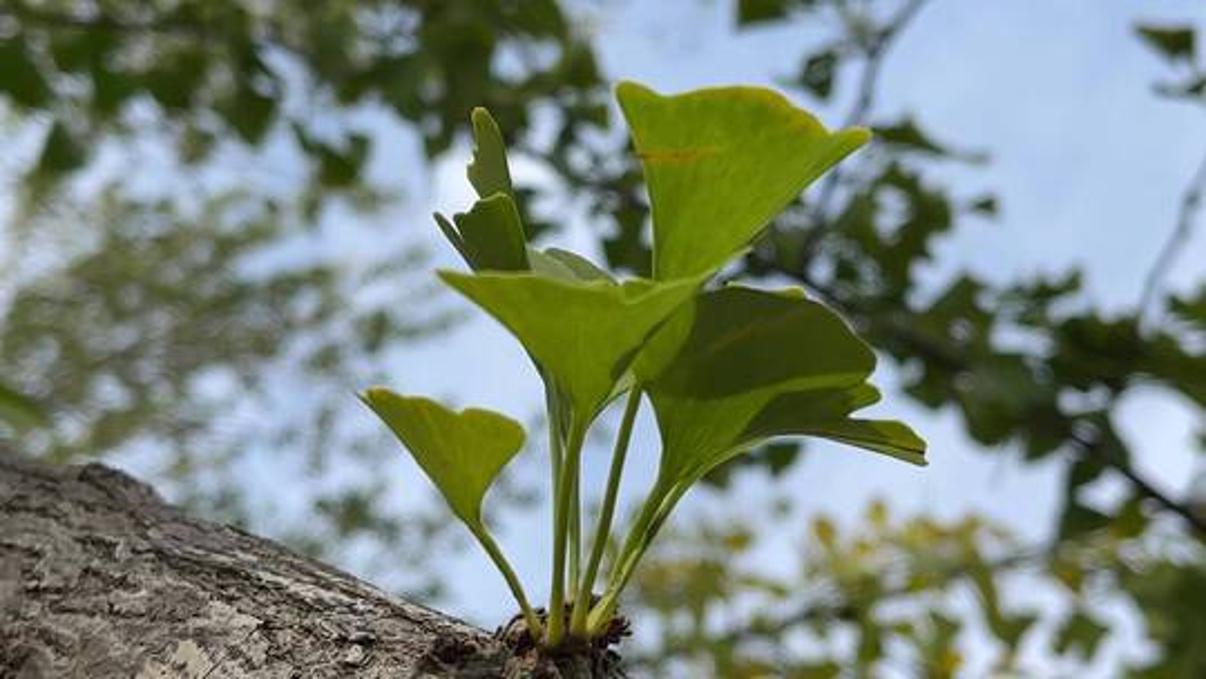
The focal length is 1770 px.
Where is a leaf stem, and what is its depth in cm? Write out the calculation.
Pixel: (606, 514)
Opposite edges: (577, 635), (637, 387)
Size in the image = √((637 - 577)² + (635 - 387)²) = 255 px
True size ≈ 3.9 cm
Depth = focal length · true size / size in the image = 1770 · 3.9 / 255 = 27.1 cm
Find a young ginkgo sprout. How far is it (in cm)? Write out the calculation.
Pixel: (648, 338)
Opposite edges: (501, 570), (800, 110)
Size in the image = √((800 - 501)² + (570 - 110)²) = 549 px
True size ≈ 8.4 cm
Depth = focal length · true size / size in the image = 1770 · 8.4 / 549 = 27.1 cm
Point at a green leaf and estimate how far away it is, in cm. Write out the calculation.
Pixel: (577, 324)
Opposite edges: (441, 275), (646, 336)
Size in the image = √((646 - 441)² + (336 - 275)²) = 214 px
True size ≈ 3.0 cm
Depth = focal length · true size / size in the image = 1770 · 3.0 / 214 = 24.8 cm
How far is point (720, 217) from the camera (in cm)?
27.1
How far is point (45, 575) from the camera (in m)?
0.319
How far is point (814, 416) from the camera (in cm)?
28.3
